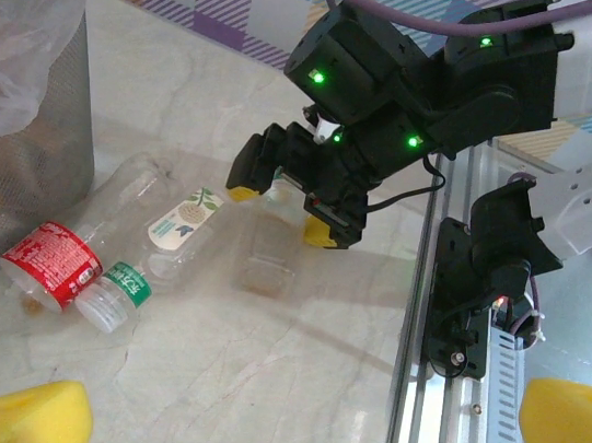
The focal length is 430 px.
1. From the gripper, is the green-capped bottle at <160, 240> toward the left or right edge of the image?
left
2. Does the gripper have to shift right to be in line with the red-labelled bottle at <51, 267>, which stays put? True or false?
false
